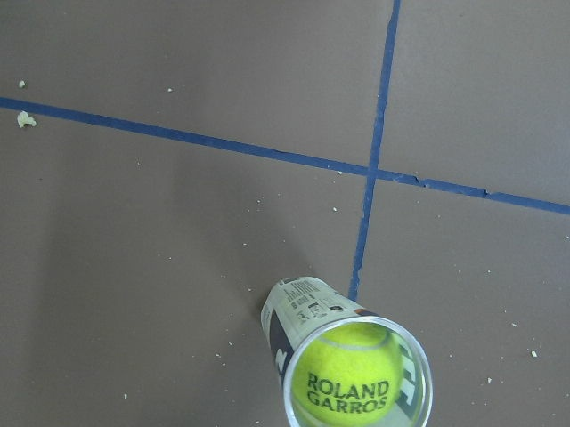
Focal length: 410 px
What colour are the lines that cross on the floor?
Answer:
Blue
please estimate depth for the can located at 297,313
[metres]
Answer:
0.258
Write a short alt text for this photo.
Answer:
A tennis ball sits inside an open clear tube on a floor scattered with crumbs.
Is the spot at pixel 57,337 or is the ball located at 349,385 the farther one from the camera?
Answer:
spot at pixel 57,337
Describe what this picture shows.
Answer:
An open clear tube with a printed label and a Roland Garros tennis ball inside is on a brown floor crossed by blue lines, with small pale crumbs scattered around.
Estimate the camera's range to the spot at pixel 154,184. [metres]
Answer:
0.403
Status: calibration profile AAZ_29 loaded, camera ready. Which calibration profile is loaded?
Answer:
The loaded calibration profile is AAZ_29.
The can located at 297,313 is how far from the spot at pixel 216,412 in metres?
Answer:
0.211
